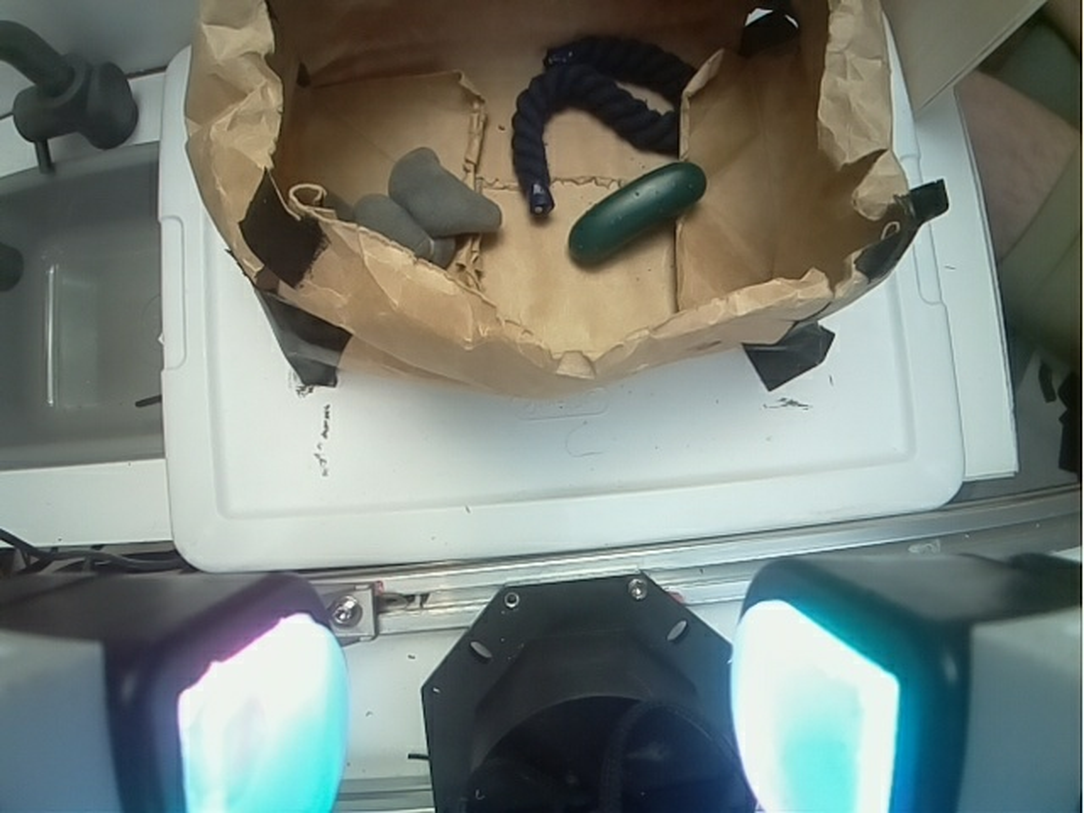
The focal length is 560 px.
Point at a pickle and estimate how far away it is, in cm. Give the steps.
Location: (639, 210)
Edge pixels: (567, 253), (701, 171)
Span in pixels = √((701 − 567)² + (253 − 171)²) = 157 px
True span ≈ 7.4 cm
Depth = focal length × true span / span in pixels = 560 × 7.4 / 157 = 26.4 cm
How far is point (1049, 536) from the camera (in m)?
0.272
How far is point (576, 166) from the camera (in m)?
0.291
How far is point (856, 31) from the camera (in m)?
0.174
